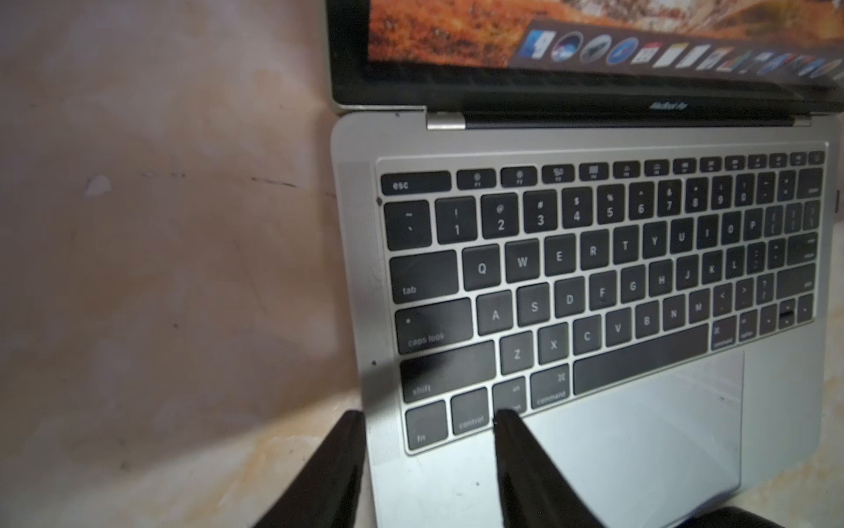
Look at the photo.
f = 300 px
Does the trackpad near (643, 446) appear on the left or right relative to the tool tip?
From what I can see, right.
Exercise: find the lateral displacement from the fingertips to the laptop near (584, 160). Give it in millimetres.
69mm right, more or less.
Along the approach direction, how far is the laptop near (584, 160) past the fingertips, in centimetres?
7.2cm in the pointing direction.
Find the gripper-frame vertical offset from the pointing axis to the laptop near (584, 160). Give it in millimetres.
Shift 66mm up.
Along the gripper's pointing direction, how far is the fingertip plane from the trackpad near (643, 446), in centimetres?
3.8cm more.
